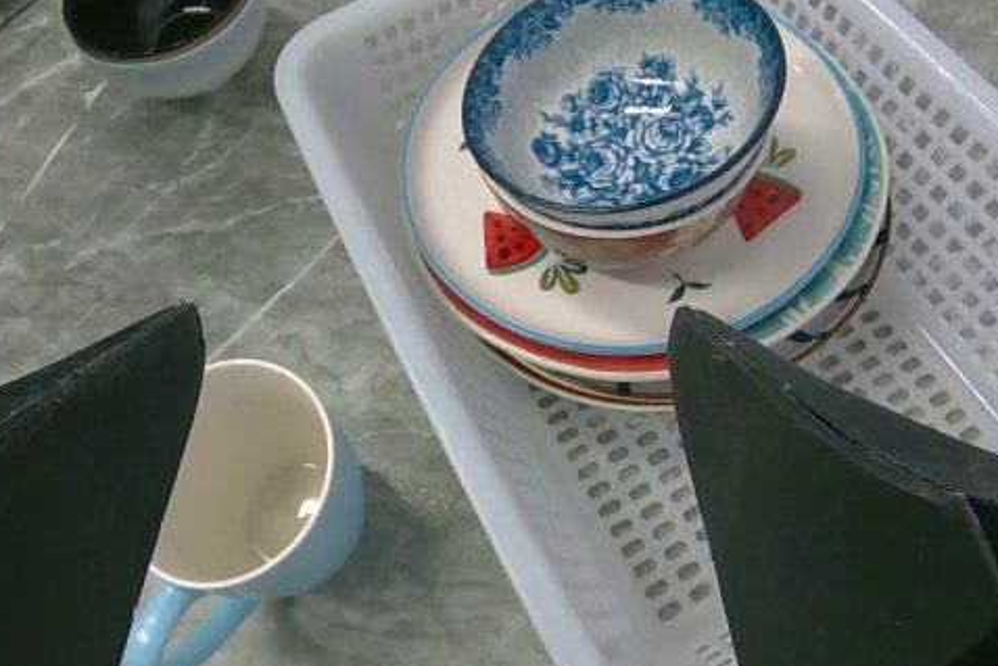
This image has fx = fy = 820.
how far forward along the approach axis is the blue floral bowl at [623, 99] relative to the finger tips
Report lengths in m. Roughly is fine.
The remaining forward travel before the fingers are even with the blue floral bowl at [623, 99] is 0.19 meters.
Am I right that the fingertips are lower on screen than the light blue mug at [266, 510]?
No.
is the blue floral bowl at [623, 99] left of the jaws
no
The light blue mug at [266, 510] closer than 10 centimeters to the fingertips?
no
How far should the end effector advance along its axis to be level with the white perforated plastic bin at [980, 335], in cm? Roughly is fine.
The fingertips would come level with the white perforated plastic bin at [980, 335] after a forward move of 12 centimeters.
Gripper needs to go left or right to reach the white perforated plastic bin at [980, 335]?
Measured against the claw, the white perforated plastic bin at [980, 335] lies right.
